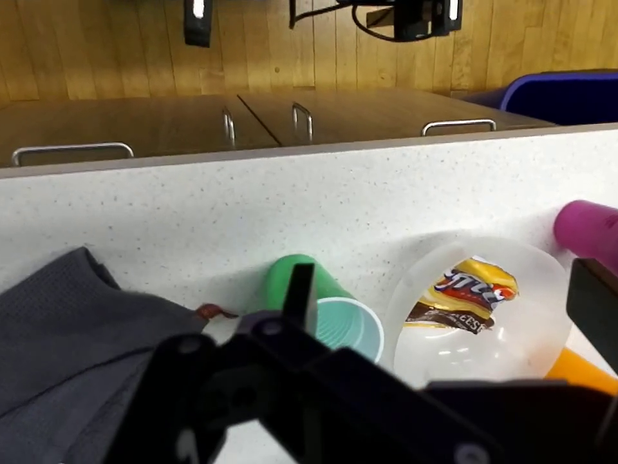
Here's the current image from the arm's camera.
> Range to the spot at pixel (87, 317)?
About 405mm.
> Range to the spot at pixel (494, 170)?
About 471mm.
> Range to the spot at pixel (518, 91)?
About 945mm.
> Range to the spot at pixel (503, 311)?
About 505mm.
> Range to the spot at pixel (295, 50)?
About 1282mm.
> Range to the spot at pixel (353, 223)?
About 456mm.
